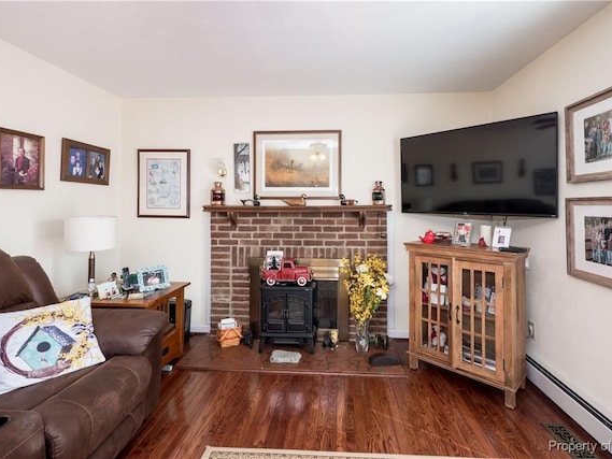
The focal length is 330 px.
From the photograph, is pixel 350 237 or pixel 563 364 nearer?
pixel 563 364

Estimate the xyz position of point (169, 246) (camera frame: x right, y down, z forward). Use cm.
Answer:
(-145, 18, 356)

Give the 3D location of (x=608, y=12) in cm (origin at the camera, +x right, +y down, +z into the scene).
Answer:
(170, -122, 176)

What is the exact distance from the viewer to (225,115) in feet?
11.4

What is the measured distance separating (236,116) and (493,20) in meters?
2.40

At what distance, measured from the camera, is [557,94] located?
7.15 ft

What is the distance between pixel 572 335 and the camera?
2.05 meters

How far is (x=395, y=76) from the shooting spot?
284 centimetres

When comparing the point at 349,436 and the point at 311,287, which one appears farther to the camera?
the point at 311,287

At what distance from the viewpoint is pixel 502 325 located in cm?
218

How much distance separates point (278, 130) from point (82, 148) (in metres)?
1.79

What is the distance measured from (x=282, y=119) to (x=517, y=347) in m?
2.86

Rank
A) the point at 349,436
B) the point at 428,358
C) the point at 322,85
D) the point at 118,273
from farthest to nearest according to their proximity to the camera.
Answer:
1. the point at 118,273
2. the point at 322,85
3. the point at 428,358
4. the point at 349,436

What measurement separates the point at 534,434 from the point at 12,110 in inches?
159

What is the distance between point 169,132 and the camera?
3535 millimetres

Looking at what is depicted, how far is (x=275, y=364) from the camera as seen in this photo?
279 centimetres

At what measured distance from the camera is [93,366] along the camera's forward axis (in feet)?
6.12

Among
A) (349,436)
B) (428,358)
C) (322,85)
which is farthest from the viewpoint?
(322,85)

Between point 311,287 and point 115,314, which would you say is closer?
point 115,314

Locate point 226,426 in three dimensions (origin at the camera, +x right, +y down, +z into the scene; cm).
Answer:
(-49, 121, 204)

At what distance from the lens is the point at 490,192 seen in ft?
8.00

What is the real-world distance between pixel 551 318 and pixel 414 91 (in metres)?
2.32

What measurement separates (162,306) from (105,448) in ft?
4.43
